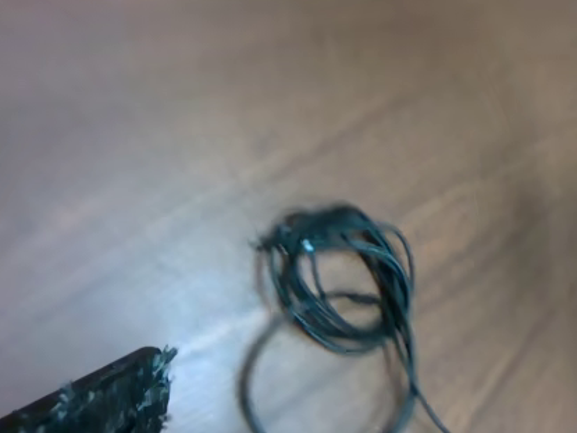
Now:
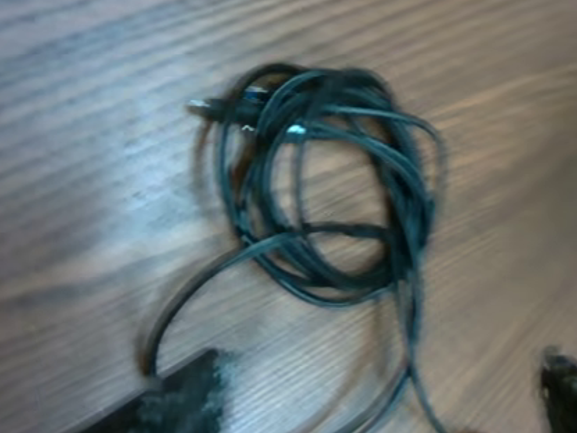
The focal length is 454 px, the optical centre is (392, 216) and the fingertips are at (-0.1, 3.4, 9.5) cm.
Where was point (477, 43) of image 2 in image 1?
[418, 172]
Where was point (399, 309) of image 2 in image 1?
[400, 349]
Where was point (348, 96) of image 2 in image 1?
[340, 222]
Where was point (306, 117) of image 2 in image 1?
[314, 238]
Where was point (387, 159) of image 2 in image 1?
[372, 253]
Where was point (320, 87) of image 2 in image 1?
[321, 219]
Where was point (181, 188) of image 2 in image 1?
[249, 287]
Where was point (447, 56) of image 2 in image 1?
[398, 184]
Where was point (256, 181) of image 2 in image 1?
[291, 277]
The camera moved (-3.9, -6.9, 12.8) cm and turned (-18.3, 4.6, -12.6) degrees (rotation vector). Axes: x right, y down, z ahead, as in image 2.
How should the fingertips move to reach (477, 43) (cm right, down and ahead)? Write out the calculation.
In image 1: (418, 172)
Lens distortion: small
With the camera's turn undone = (418, 172) rotated by (18.3, -4.6, 12.6) degrees = (409, 20)
Parallax in x = 409 − 477 = -68 px
Pixels from centre = 409 − 392 = 17 px
Depth = (focal length × move right − pixels from centre × move ahead) ÷ parallax = (454 × (-3.9) − 17 × 12.8) ÷ (-68) = (-1770.6 − 217.6) ÷ (-68) = -1988.2 ÷ (-68) = 29.2 cm
Right of the camera = (x − centre x) × depth ÷ focal length = (477 − 392) × 29.2 ÷ 454 = 5.5 cm
Down from the camera = (y − centre y) × depth ÷ focal length = (43 − 216) × 29.2 ÷ 454 = -11.1 cm
Offset = (right, down, depth) − fingertips = (5.5, -11.1, 29.2) − (-0.1, 3.4, 9.5) = (5.6, -14.5, 19.7) cm
If I closed now, would that point be between the fingertips? no
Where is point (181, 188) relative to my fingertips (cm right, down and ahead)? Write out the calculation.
In image 1: (249, 287)
Lens distortion: small
With the camera's turn undone = (249, 287) rotated by (18.3, -4.6, 12.6) degrees = (209, 103)
Parallax in y = 103 − 188 = -85 px
Pixels from centre = 103 − 216 = -113 px
Depth = (focal length × move down − pixels from centre × move ahead) ÷ parallax = (454 × (-6.9) − (-113) × 12.8) ÷ (-85) = (-3132.6 − (-1446.4)) ÷ (-85) = -1686.2 ÷ (-85) = 19.8 cm
Right of the camera = (x − centre x) × depth ÷ focal length = (181 − 392) × 19.8 ÷ 454 = -9.2 cm
Down from the camera = (y − centre y) × depth ÷ focal length = (188 − 216) × 19.8 ÷ 454 = -1.2 cm
Offset = (right, down, depth) − fingertips = (-9.2, -1.2, 19.8) − (-0.1, 3.4, 9.5) = (-9.1, -4.6, 10.3) cm
If I closed now, would that point be between the fingertips? no
